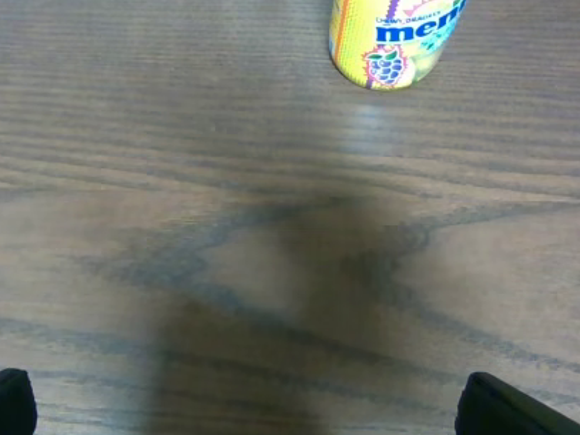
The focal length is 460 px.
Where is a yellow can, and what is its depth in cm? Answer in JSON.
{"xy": [398, 10], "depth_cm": 18.6}
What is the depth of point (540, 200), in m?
0.209
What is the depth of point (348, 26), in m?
0.209
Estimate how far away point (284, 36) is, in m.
0.249
